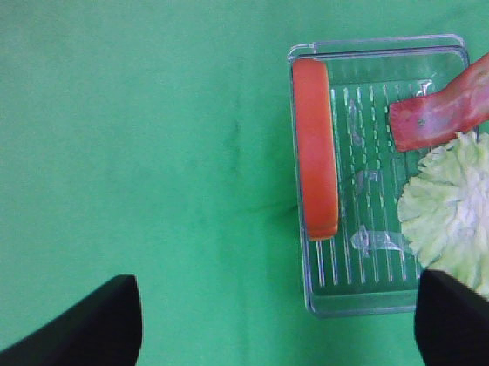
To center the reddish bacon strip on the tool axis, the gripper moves 140 millimeters right and 22 millimeters up.
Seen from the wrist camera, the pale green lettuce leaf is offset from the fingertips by 145 millimeters right.
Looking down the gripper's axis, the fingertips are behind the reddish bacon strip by 221 millimeters.
